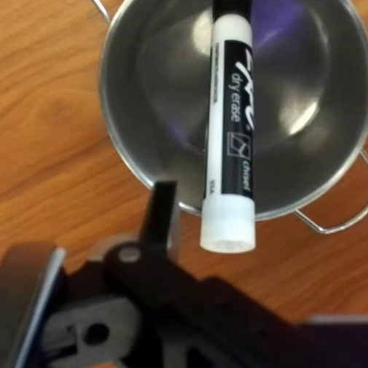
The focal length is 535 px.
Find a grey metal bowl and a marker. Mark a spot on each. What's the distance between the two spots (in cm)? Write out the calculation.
Grey metal bowl: at (346, 84), depth: about 21.6 cm
Marker: at (229, 113), depth: about 20.2 cm
Gap across the image: about 4.9 cm
Depth gap = 21.6 - 20.2 = 1.4 cm
Straight-line distance = sqrt(gap across the image^2 + depth gap^2) = sqrt(4.9^2 + 1.4^2) = 5.1 cm
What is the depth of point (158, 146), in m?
0.226
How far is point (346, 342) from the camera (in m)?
0.087
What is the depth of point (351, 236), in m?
0.271
